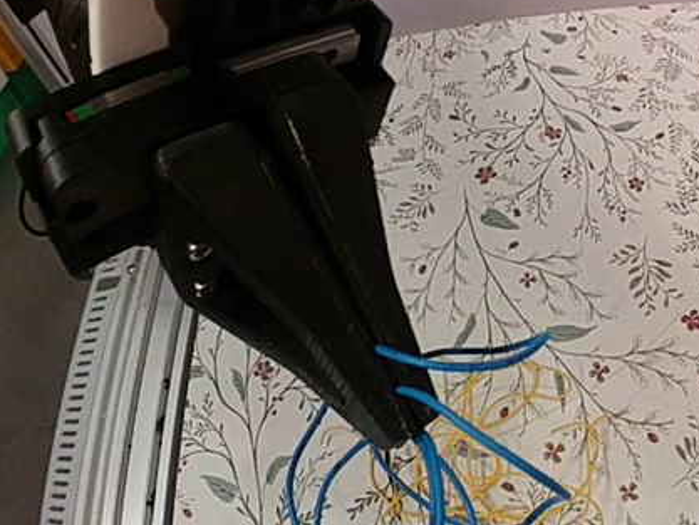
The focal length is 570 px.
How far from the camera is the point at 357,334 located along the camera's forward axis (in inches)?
4.69

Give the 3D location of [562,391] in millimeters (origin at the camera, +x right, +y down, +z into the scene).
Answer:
(137, 84, 347)

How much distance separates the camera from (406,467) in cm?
34.9

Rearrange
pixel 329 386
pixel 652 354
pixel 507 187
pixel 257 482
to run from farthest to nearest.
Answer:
pixel 507 187
pixel 257 482
pixel 652 354
pixel 329 386

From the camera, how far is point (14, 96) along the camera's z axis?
74.5cm

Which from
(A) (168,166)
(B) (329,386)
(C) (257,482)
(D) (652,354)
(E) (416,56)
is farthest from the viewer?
(E) (416,56)

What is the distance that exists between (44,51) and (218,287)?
725 millimetres

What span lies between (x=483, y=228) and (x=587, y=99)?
177mm

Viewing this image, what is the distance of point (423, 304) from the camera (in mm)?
414

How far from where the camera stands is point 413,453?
35.1 cm

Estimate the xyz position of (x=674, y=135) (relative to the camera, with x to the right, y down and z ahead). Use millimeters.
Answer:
(281, -113, 433)

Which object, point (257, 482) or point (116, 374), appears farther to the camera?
point (116, 374)

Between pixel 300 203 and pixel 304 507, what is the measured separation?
0.29m

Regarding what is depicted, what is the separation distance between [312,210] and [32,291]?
54.9 cm

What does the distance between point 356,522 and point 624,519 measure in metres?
0.17

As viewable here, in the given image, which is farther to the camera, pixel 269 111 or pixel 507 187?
pixel 507 187

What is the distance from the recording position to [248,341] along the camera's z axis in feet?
0.49

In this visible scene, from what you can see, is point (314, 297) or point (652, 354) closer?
point (314, 297)

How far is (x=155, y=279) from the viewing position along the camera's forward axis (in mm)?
506

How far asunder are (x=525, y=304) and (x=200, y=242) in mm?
308

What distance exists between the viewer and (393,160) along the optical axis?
50.5cm

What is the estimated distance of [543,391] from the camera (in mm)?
350

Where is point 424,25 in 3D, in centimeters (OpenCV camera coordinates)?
(8.9, -29.3, 66.3)
